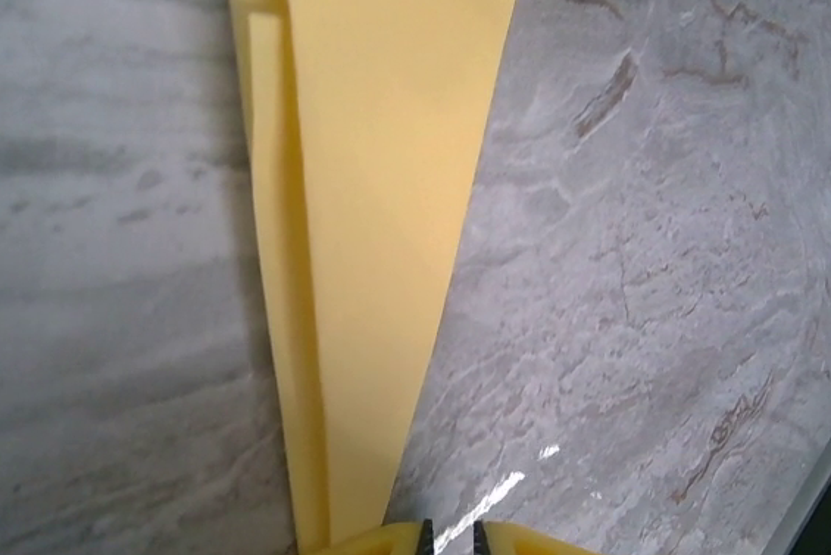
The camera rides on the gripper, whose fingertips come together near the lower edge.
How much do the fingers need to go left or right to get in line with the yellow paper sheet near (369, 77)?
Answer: Left 1.1 centimeters
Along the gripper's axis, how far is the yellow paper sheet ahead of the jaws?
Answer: 1.0 centimeters
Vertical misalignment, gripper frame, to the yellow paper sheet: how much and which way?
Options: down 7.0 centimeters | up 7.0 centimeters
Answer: up 7.0 centimeters
